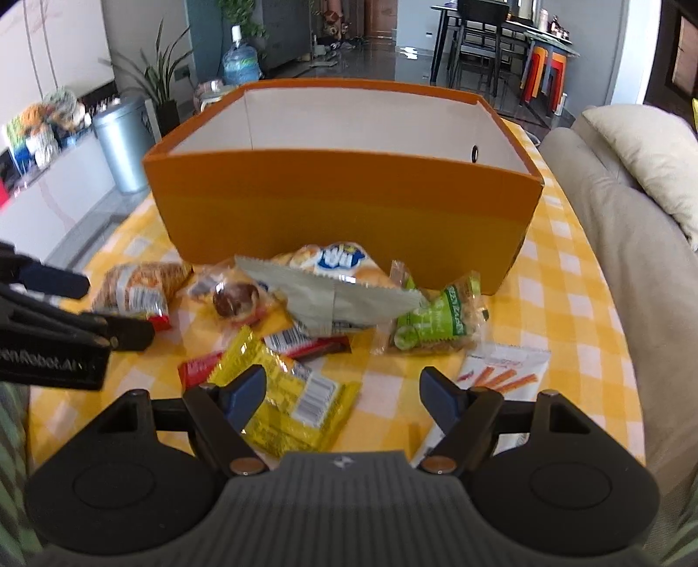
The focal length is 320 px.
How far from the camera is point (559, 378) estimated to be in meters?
0.211

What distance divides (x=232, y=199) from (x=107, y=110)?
136.4 centimetres

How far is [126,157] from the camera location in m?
1.059

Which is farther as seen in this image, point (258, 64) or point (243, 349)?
point (258, 64)

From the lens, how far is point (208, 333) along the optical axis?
0.245 m

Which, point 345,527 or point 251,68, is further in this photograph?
point 251,68

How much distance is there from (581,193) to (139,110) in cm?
151.8

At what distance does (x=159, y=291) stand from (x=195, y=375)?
0.071 m

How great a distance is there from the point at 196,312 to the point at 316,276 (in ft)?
0.446

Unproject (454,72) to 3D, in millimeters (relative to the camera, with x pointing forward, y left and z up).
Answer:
(2296, -967, 1981)

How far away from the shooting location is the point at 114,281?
0.212 meters

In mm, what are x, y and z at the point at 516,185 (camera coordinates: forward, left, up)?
(188, -114, 73)

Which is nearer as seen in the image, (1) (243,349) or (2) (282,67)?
(1) (243,349)

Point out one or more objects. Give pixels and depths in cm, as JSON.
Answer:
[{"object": "green packet", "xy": [436, 323], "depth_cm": 22.2}, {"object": "large bread bag", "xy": [344, 284], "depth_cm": 18.1}, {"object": "empty orange box", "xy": [340, 210], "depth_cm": 22.5}, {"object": "yellow packet", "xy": [292, 401], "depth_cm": 19.4}, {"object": "red-ended biscuit pack", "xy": [139, 284], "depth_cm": 21.6}, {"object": "white stick-snack packet", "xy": [501, 371], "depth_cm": 20.6}]

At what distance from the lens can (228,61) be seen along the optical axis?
177.3 centimetres

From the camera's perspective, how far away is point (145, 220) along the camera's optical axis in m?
0.342

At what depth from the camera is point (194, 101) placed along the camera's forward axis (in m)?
1.670

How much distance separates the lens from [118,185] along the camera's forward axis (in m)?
1.156
